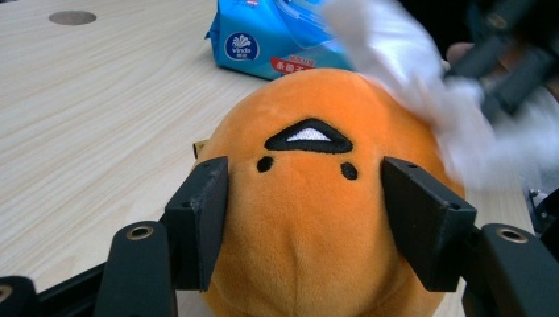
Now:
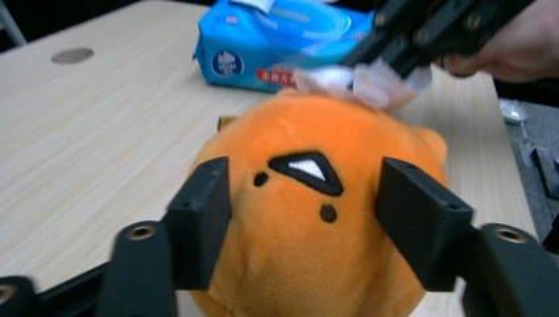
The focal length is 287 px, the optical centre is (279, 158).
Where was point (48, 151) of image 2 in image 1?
[39, 112]
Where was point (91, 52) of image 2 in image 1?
[94, 16]
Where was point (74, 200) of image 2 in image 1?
[66, 167]
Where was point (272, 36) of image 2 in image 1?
[292, 24]
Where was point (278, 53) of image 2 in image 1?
[297, 43]
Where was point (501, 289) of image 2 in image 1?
on the gripper
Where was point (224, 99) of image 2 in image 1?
[234, 84]
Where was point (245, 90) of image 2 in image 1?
[256, 77]
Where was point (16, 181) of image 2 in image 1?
[0, 140]
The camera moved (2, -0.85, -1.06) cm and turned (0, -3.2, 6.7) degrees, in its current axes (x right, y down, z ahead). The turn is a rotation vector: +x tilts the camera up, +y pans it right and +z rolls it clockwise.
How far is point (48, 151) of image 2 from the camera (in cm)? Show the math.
Same point in image 1: (39, 112)
Lens distortion: small
With the camera's turn undone = (39, 112) rotated by (0, 3.2, -6.7) degrees = (62, 140)
Shift in x = 62 − 48 = 14 px
Pixels from centre = 62 − 279 = -217 px
Depth = (focal length × move right − pixels from centre × move ahead) ÷ shift = (287 × 2 − (-217) × (-1.06)) ÷ 14 = (574 − 230.02) ÷ 14 = 343.98 ÷ 14 = 24.6 cm
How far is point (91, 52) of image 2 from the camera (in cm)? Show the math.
Same point in image 1: (94, 16)
Lens distortion: small
With the camera's turn undone = (94, 16) rotated by (0, 3.2, -6.7) degrees = (101, 42)
Shift in x = 101 − 91 = 10 px
Pixels from centre = 101 − 279 = -178 px
Depth = (focal length × move right − pixels from centre × move ahead) ÷ shift = (287 × 2 − (-178) × (-1.06)) ÷ 10 = (574 − 188.68) ÷ 10 = 385.32 ÷ 10 = 38.5 cm
